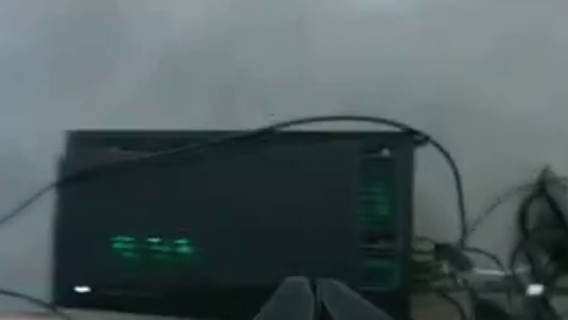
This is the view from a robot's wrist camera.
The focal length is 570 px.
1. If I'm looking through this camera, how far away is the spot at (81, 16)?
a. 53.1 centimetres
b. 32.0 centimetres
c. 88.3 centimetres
c.
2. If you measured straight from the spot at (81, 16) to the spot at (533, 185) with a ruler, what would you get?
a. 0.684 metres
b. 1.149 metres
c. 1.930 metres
a.
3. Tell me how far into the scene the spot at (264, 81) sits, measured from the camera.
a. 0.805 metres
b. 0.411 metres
a.
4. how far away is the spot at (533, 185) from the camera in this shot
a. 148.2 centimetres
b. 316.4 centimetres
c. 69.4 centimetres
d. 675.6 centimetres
c.
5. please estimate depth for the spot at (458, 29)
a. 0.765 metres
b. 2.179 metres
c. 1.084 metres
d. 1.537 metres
a.
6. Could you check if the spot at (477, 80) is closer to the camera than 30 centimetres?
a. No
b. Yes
a.
